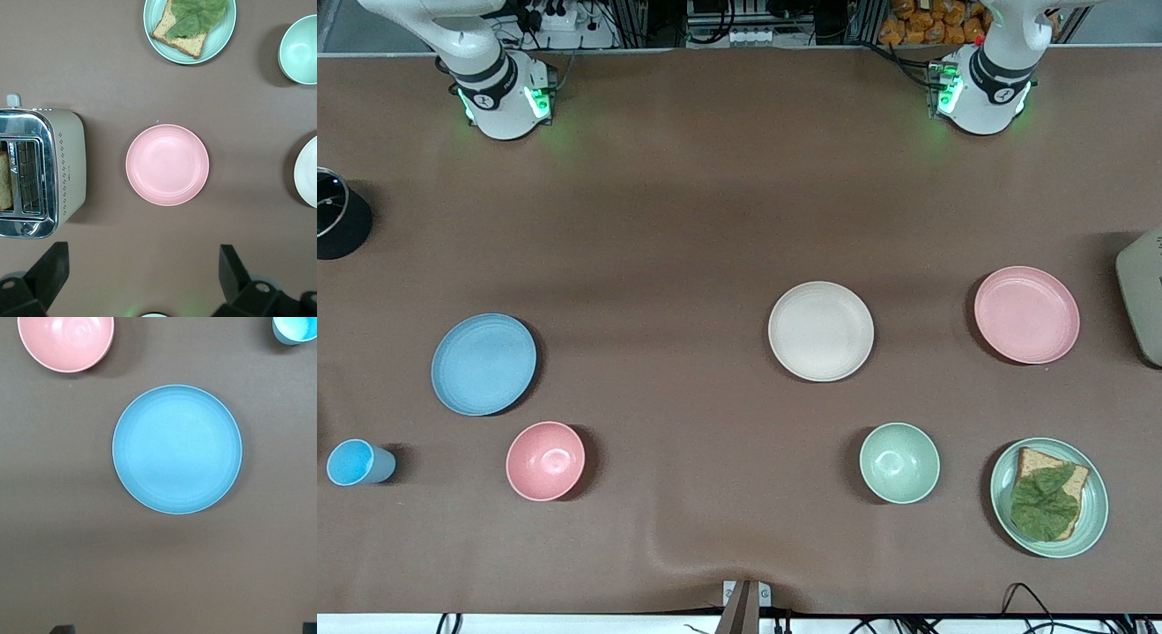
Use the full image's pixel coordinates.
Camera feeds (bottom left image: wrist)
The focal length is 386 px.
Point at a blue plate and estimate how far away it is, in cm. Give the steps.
Location: (178, 448)
Edges: (112, 449), (242, 449)
Size in the image = 242 - 112 = 130 px
True size: about 20.4 cm
Distance from the camera = focal length * true size / size in the image = 386 * 20.4 / 130 = 60.6 cm
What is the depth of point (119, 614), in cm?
66.3
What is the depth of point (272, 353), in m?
0.583
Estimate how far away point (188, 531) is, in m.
0.635
